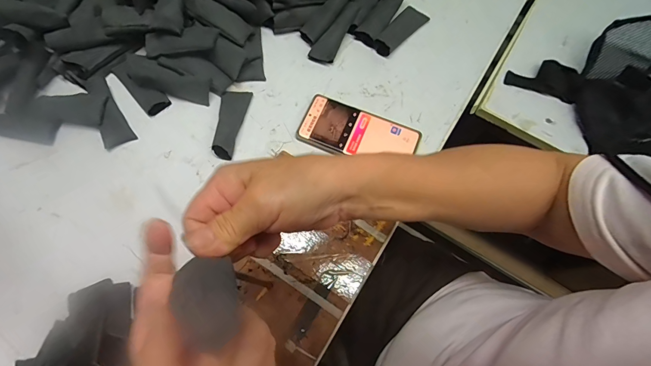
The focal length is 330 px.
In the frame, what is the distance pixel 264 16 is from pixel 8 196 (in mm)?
429

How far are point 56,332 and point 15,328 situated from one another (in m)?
0.05

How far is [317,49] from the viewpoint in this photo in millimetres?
506

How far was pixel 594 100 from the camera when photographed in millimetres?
466

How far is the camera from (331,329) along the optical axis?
1.245 feet

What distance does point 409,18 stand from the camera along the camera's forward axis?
20.90 inches

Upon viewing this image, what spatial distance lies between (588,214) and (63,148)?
0.59m

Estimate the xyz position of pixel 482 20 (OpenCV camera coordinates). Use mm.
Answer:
(250, -259, 545)

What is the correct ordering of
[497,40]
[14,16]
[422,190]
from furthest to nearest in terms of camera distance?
[497,40] > [14,16] > [422,190]

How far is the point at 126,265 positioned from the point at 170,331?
1.000ft

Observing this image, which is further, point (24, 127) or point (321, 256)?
point (24, 127)

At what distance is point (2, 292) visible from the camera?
0.38 meters

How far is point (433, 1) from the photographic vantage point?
0.56 meters

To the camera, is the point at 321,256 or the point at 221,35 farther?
the point at 221,35

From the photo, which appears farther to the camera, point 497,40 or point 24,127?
point 497,40

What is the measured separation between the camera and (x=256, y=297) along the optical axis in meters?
0.38

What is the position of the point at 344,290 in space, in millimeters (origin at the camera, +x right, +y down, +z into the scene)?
(21, 127, 395)

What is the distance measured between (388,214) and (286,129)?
10.54 inches

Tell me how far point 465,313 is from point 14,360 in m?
0.50

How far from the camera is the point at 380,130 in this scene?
0.47 meters

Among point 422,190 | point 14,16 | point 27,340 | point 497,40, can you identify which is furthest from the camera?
point 497,40

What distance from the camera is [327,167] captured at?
20.4 cm

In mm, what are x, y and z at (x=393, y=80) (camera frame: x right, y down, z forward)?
(101, -153, 505)
